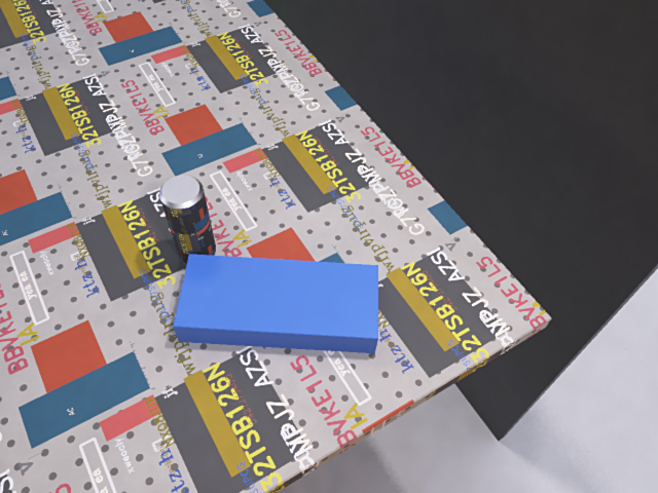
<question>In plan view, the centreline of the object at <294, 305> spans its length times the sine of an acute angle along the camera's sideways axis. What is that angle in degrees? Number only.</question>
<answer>90</answer>
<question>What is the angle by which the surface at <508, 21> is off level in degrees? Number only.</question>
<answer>90</answer>
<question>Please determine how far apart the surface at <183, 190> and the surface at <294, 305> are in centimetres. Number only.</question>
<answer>19.5</answer>
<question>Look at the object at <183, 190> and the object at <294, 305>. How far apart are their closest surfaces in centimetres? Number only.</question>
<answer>0.6</answer>
